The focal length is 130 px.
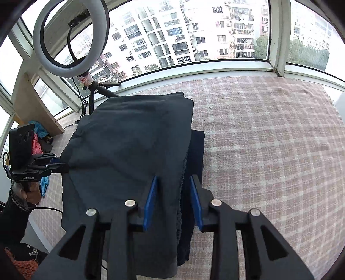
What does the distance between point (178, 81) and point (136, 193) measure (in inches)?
14.44

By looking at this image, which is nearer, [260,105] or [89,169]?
[89,169]

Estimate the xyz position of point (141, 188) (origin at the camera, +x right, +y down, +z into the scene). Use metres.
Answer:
(-0.034, 0.048, 0.133)

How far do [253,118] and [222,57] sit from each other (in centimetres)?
27.0

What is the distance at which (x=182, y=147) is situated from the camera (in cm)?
12.7

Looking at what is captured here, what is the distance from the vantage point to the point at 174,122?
5.61 inches

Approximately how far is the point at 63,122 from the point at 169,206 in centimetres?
81.5

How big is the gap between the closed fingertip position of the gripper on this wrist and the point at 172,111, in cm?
7.6

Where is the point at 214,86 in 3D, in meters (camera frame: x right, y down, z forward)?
(0.120, -0.163, 0.344)

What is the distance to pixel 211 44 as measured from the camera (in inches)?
13.26

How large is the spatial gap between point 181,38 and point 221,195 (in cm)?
45.0

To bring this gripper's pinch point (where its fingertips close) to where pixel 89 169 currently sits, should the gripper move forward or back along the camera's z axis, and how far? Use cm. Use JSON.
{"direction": "forward", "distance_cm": 2.9}

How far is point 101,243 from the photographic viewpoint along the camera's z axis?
0.050 metres

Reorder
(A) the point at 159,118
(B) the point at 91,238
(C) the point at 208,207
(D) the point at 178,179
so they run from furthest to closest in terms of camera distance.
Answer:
(A) the point at 159,118
(D) the point at 178,179
(C) the point at 208,207
(B) the point at 91,238

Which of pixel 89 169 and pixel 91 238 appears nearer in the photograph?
pixel 91 238

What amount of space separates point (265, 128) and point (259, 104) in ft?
0.246

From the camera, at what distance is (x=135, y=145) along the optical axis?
0.150 metres

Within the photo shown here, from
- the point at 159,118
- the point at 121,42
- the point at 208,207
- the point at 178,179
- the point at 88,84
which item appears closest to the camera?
the point at 208,207

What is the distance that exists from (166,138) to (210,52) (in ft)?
1.330

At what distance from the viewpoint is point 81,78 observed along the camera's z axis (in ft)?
0.785

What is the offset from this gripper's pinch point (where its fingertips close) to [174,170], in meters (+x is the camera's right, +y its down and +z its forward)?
(0.000, -0.011, -0.011)

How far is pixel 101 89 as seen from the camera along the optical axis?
1.008 feet

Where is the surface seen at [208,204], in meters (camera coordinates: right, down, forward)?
(0.022, 0.039, 0.074)

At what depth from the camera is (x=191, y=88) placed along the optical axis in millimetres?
364

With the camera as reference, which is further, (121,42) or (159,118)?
(121,42)

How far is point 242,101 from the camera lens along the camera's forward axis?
29.3cm

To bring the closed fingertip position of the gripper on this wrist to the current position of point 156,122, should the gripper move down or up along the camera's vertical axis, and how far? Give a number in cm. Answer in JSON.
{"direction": "up", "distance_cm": 6.1}
